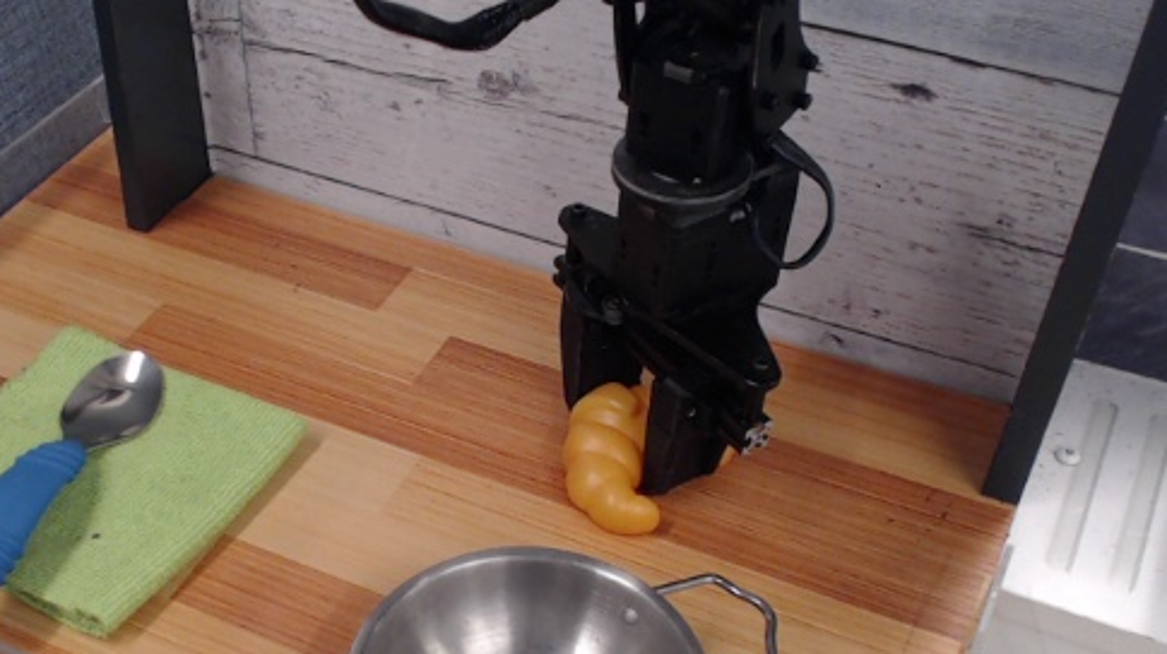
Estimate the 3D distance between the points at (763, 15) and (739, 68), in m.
0.03
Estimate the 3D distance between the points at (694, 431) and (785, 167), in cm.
8.3
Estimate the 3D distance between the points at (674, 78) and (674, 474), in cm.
12.6
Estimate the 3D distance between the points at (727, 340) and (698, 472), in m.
0.06
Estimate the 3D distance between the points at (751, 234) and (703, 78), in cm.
6.1
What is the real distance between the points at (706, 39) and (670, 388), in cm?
11.0
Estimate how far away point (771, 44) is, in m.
0.38
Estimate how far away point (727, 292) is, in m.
0.45
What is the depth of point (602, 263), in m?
0.46
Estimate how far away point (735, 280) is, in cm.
44.4
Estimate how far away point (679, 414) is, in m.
0.44
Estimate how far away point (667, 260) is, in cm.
42.5
